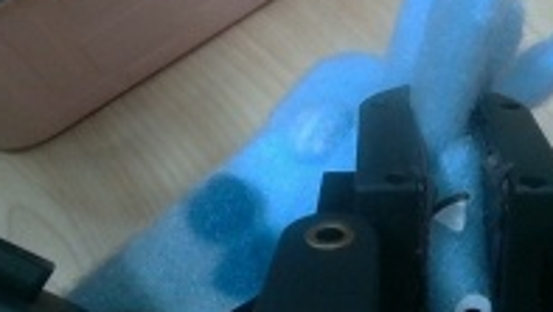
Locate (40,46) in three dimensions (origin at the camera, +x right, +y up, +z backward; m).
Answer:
(-0.085, 0.041, -0.239)

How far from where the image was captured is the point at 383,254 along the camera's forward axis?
7.5 cm

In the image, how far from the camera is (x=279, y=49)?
0.904 feet

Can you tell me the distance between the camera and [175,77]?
281mm

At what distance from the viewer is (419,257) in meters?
0.07

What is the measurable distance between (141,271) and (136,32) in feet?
0.60

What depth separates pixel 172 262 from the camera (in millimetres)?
93

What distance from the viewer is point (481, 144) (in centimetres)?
8.7

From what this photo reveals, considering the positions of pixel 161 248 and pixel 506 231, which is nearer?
pixel 506 231

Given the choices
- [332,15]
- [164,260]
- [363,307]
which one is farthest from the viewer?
[332,15]

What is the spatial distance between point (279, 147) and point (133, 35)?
0.17 m

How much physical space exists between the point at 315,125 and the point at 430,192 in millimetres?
28

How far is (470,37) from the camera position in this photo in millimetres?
86

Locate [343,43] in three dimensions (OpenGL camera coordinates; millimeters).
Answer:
(30, 50, -268)

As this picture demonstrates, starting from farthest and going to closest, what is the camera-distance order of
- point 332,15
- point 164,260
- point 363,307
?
point 332,15, point 164,260, point 363,307

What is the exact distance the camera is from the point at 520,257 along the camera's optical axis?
0.07 m

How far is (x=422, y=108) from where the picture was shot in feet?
0.29

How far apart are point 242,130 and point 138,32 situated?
0.191ft

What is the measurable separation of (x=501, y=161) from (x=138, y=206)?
193mm

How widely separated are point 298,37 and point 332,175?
19.9 cm

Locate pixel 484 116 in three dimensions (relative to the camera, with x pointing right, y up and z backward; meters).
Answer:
(0.031, 0.006, -0.089)

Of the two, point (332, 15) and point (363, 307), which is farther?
point (332, 15)

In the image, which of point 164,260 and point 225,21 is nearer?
point 164,260
